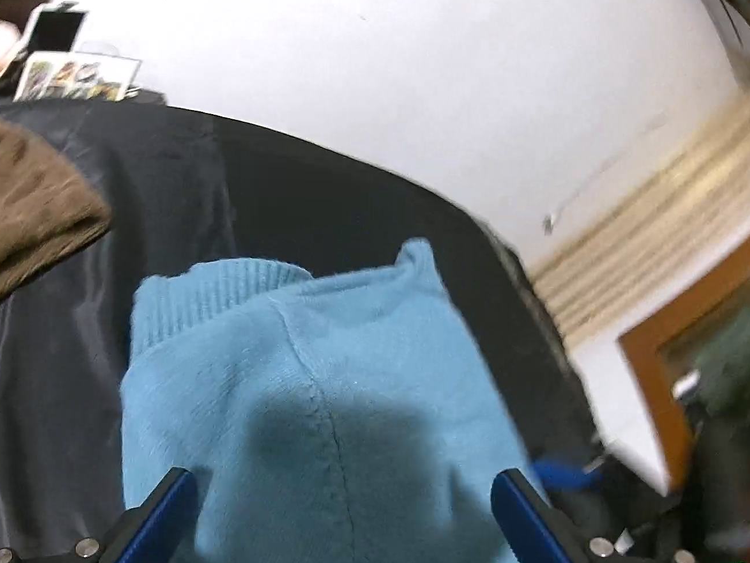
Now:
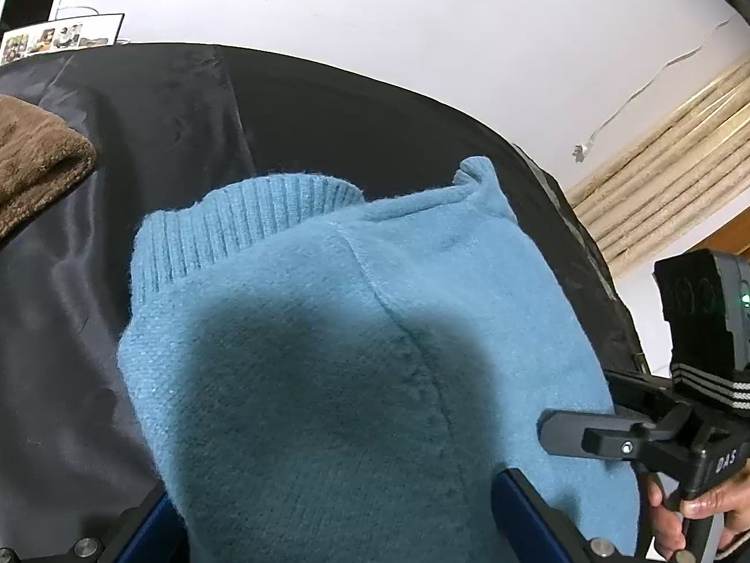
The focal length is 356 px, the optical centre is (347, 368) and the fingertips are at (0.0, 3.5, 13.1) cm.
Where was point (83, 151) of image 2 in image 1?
[101, 214]
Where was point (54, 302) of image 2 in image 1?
[72, 335]
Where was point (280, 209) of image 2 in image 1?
[243, 286]
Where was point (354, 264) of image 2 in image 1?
[283, 332]
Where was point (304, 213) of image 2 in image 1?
[261, 289]
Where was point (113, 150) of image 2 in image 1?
[123, 211]
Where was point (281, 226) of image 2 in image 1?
[241, 300]
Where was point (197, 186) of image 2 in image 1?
[187, 256]
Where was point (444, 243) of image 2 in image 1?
[368, 314]
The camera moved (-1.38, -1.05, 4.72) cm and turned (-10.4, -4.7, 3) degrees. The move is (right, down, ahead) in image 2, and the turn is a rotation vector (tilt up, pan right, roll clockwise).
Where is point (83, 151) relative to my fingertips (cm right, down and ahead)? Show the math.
In image 1: (101, 214)
Lens distortion: too large to triangulate
Depth by eye ≈ 13.4 cm
Right of the camera ≈ -15.3 cm
Down from the camera ≈ -12.6 cm
Offset = (right, down, depth) - fingertips = (-15.3, -12.6, 13.4) - (0.0, 3.5, 13.1) = (-15.3, -16.1, 0.3) cm
Between the fingers? no
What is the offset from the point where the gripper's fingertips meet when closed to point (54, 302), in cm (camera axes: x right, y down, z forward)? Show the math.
In image 1: (72, 335)
Lens distortion: noticeable, but triangulation still works here
With the camera's turn undone = (72, 335) rotated by (10.4, 4.7, -3) degrees = (106, 285)
Shift in x = 106 - 54 = 52 px
Pixels from centre = 106 - 347 = -241 px
Depth = (focal length * move right - pixels from centre * move ahead) / shift = (356 * (-1.38) - (-241) * 4.72) / 52 = (-491.28 - (-1137.52)) / 52 = 646.24 / 52 = 12.4 cm
Right of the camera ≈ -13.9 cm
Down from the camera ≈ -3.1 cm
Offset = (right, down, depth) - fingertips = (-13.9, -3.1, 12.4) - (0.0, 3.5, 13.1) = (-13.9, -6.6, -0.7) cm
Between the fingers? no
